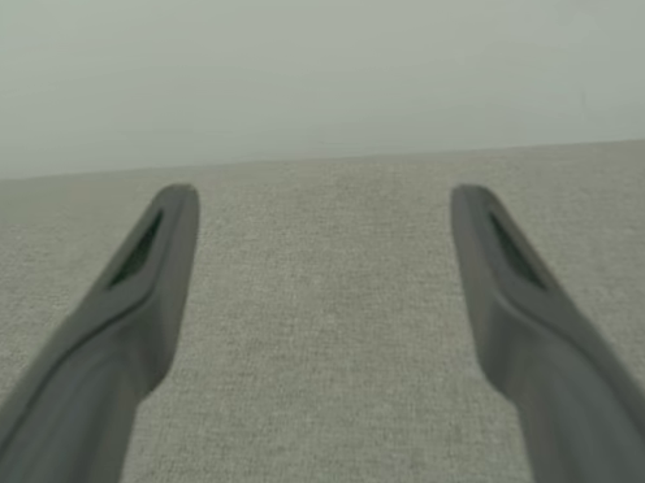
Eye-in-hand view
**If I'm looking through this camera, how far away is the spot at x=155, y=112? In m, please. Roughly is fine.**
The estimated depth of the spot at x=155, y=112 from the camera is 0.70m.

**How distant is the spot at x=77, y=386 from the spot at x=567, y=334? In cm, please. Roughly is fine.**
The distance separating the spot at x=567, y=334 and the spot at x=77, y=386 is roughly 6cm.

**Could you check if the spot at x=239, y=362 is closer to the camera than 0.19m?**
nope

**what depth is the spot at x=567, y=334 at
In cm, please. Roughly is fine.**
In camera coordinates, the spot at x=567, y=334 has a depth of 8cm.

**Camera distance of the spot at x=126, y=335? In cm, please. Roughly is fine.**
From where the picture was taken, the spot at x=126, y=335 is about 8cm away.

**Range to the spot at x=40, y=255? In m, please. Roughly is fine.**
Seen from the camera, the spot at x=40, y=255 lies at a depth of 0.41m.

